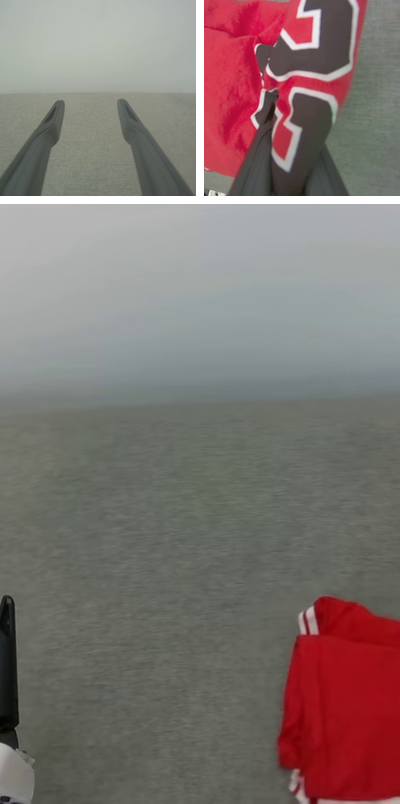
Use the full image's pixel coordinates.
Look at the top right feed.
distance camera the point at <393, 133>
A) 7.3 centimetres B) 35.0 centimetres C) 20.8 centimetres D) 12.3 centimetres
D
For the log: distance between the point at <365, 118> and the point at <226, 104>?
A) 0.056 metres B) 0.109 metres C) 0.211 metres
B
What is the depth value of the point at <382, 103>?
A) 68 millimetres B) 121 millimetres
B
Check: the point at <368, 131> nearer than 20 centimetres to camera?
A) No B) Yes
B
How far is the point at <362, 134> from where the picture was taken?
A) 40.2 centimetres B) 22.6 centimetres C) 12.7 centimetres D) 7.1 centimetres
C
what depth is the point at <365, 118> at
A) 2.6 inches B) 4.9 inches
B
